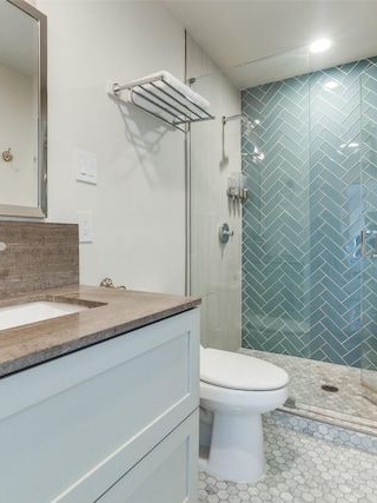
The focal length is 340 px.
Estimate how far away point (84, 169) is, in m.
1.405
